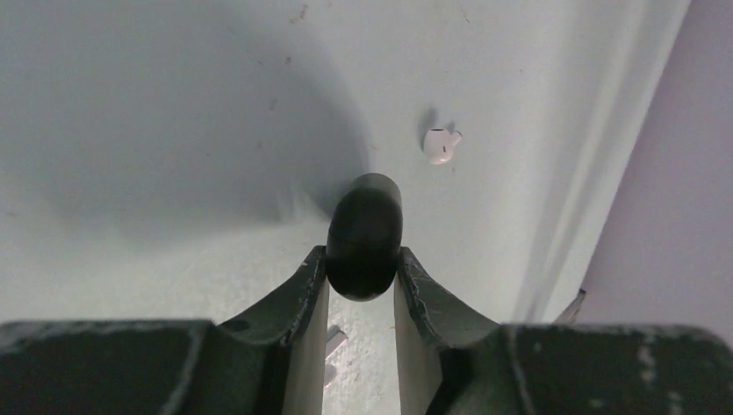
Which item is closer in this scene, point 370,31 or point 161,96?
point 161,96

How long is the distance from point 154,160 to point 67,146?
0.020 metres

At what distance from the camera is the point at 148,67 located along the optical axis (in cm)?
9.8

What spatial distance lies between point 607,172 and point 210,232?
21.69 inches

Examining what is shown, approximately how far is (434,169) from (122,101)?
6.00 inches

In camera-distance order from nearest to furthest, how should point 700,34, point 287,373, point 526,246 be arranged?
point 287,373 < point 526,246 < point 700,34

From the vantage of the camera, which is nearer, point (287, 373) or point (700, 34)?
point (287, 373)

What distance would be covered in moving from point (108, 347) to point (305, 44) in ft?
0.381

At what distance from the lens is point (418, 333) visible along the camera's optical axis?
77 millimetres

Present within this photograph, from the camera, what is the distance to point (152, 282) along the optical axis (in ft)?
0.392

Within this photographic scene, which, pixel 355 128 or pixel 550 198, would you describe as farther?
pixel 550 198

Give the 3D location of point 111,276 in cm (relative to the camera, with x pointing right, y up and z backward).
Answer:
(-7.5, -2.0, -11.0)

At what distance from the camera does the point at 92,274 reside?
106 millimetres

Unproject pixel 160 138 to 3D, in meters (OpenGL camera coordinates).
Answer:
(-0.058, 0.019, -0.106)

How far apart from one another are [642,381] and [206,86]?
0.382ft

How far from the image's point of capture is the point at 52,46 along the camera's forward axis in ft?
0.276

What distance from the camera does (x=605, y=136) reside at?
44.5 centimetres

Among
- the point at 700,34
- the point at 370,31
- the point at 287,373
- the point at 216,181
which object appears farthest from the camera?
the point at 700,34

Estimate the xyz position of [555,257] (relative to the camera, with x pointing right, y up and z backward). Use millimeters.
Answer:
(243, -64, -481)

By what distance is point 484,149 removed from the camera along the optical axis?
0.799 ft

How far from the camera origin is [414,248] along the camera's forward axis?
225mm

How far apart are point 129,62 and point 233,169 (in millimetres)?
42

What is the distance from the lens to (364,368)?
0.236m
